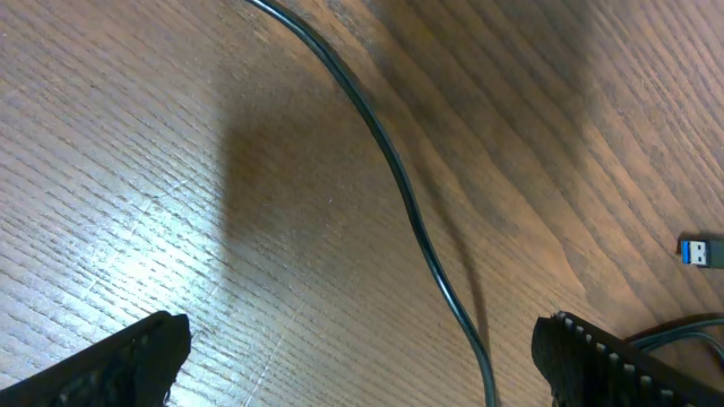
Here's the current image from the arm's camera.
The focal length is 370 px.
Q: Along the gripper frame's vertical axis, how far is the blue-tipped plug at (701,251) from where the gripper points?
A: down: 3.5 cm
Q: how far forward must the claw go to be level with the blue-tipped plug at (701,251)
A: 9.1 cm
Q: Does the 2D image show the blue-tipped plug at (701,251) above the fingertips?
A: yes
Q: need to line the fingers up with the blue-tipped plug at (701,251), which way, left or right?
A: right
